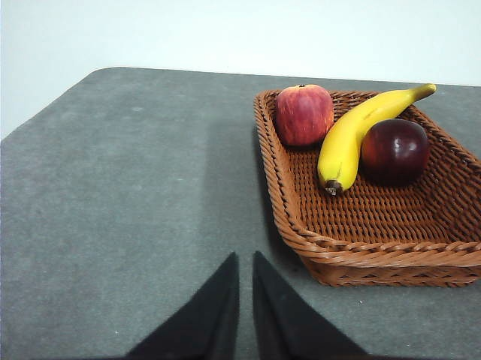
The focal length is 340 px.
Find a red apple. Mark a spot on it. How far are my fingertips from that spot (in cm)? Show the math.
Where the fingertips would meet: pixel (249, 262), depth ≈ 12.3 cm
Red apple: pixel (304, 109), depth ≈ 36.4 cm
Ahead = object depth - fingertip depth = 36.4 - 12.3 = 24.1 cm
Right of the fingertips ≈ 6.1 cm
Down from the fingertips ≈ -10.6 cm
Total distance = sqrt(ahead^2 + right^2 + down^2) = sqrt(24.1^2 + 6.1^2 + (-10.6)^2) = 27.0 cm
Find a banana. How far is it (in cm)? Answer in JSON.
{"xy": [338, 163], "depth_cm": 31.8}
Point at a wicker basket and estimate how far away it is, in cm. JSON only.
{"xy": [415, 234], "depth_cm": 29.3}
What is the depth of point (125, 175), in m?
0.365
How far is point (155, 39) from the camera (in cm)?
65.0
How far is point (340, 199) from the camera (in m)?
0.327
